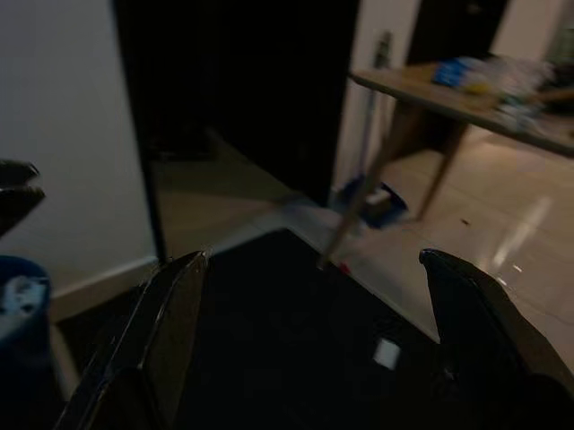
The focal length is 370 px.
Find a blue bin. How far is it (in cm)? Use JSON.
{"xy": [22, 309], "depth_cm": 80.5}
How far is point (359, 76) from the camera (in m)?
0.946
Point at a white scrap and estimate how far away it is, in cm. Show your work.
Pixel: (387, 352)
Edge pixels: (376, 350), (398, 358)
Apparent size = √((398 - 376)² + (358 - 350)²) = 23 px
Real size ≈ 6.5 cm
Distance from the camera = focal length × real size / apparent size = 370 × 6.5 / 23 = 104.6 cm
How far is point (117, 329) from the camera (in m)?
0.073
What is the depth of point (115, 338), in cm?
7.0
